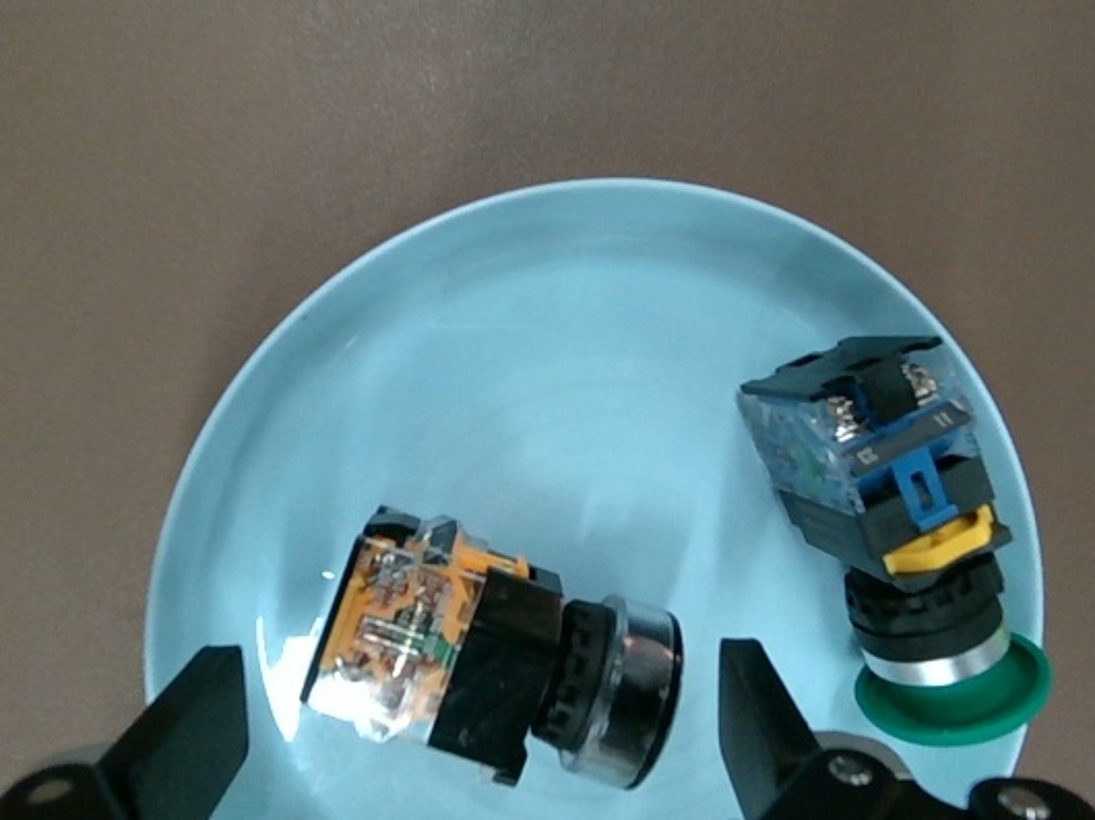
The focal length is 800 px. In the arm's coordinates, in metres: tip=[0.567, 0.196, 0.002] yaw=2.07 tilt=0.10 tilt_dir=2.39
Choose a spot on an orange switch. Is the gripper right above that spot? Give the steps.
Orange switch: at (492, 645)
Spot straight below the gripper: (487, 658)
Gap right in the picture ≈ 0.001 m
Gap up in the picture ≈ 0.012 m
Picture right, in the arm's axes = (cos(yaw), sin(yaw)) = (cos(2.07), sin(2.07)) = (-0.479, 0.878)
Picture up, in the arm's axes = (-sin(yaw), cos(yaw)) = (-0.878, -0.479)
Move = gap right * picture right + gap up * picture up = 0.001 * (-0.479, 0.878) + 0.012 * (-0.878, -0.479) = (-0.011, -0.005) m
New position = tip + move = (0.567, 0.196) + (-0.011, -0.005) = (0.556, 0.191) m
Length of the move = sqrt((-0.011)^2 + (-0.005)^2) = 0.012 m
Lined up (within 0.02 m)? 0.012 < 0.02, so yes
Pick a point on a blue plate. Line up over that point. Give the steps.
Blue plate: at (552, 294)
Spot straight below the gripper: (487, 658)
Gap right in the picture ≈ 0.016 m
Gap up in the picture ≈ 0.076 m
Picture right, in the arm's axes = (cos(yaw), sin(yaw)) = (cos(2.07), sin(2.07)) = (-0.479, 0.878)
Picture up, in the arm's axes = (-sin(yaw), cos(yaw)) = (-0.878, -0.479)
Move = gap right * picture right + gap up * picture up = 0.016 * (-0.479, 0.878) + 0.076 * (-0.878, -0.479) = (-0.074, -0.022) m
New position = tip + move = (0.567, 0.196) + (-0.074, -0.022) = (0.493, 0.174) m
Length of the move = sqrt((-0.074)^2 + (-0.022)^2) = 0.077 m
Lined up before the move (within 0.02 m)? 0.077 >= 0.02, so no
